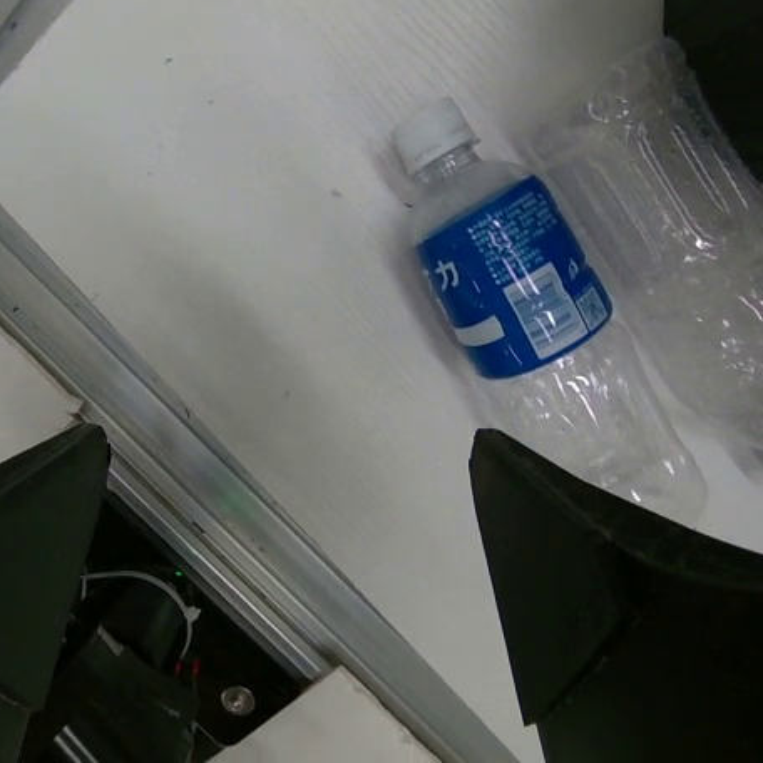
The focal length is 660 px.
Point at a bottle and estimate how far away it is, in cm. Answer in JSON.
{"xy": [524, 302], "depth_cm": 26.2}
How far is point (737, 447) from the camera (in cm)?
32.4
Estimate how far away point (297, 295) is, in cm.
33.3
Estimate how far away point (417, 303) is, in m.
0.33
